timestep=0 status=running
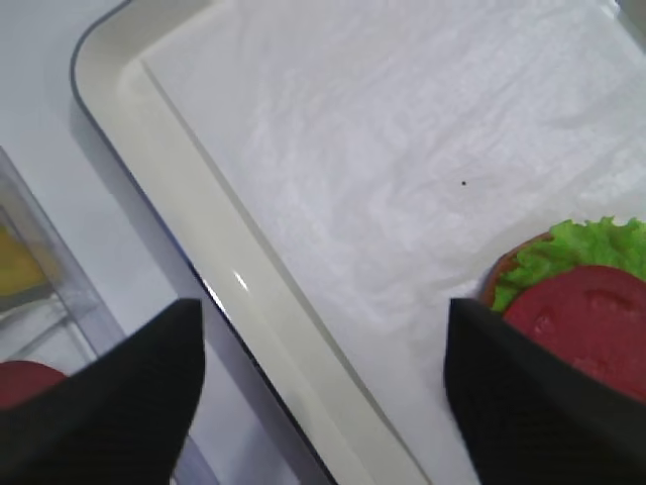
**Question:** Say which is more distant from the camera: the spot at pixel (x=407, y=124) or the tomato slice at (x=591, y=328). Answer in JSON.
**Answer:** {"answer": "spot at pixel (x=407, y=124)"}

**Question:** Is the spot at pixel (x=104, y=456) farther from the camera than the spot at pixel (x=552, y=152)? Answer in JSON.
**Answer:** {"answer": false}

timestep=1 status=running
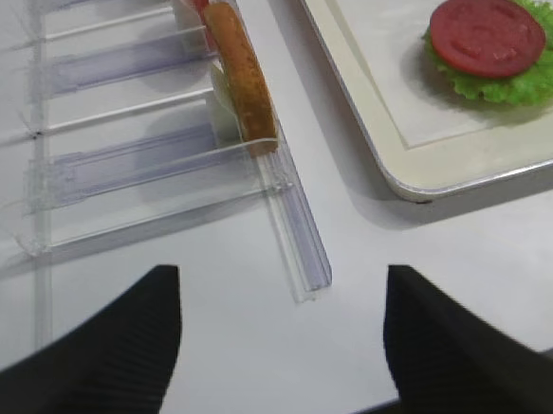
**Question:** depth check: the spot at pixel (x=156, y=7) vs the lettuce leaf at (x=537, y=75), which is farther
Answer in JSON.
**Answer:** {"answer": "spot at pixel (x=156, y=7)"}

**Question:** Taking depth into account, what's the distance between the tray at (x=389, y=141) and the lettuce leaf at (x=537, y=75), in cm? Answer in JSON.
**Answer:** {"answer_cm": 11.5}

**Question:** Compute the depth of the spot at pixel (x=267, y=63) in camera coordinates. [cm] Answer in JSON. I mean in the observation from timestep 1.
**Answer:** {"answer_cm": 39.0}

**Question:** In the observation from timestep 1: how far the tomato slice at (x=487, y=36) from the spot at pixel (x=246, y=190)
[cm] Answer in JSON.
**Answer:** {"answer_cm": 21.4}

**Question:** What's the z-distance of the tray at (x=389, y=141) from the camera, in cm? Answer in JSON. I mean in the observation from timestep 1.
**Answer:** {"answer_cm": 33.9}

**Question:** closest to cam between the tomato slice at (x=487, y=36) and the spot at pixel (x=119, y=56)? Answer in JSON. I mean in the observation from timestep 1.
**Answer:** {"answer": "tomato slice at (x=487, y=36)"}

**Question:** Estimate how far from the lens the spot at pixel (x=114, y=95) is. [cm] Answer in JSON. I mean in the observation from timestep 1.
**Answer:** {"answer_cm": 38.1}

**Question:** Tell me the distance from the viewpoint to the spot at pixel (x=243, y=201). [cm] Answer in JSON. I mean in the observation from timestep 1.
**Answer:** {"answer_cm": 32.6}

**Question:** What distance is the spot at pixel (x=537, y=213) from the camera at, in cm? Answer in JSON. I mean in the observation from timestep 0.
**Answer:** {"answer_cm": 23.7}

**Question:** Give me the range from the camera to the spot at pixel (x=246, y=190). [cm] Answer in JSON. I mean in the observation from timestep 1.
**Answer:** {"answer_cm": 32.9}

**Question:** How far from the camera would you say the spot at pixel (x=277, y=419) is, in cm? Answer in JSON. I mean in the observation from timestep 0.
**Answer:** {"answer_cm": 24.3}

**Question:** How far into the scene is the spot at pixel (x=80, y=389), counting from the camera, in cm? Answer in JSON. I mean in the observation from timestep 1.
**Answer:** {"answer_cm": 6.6}

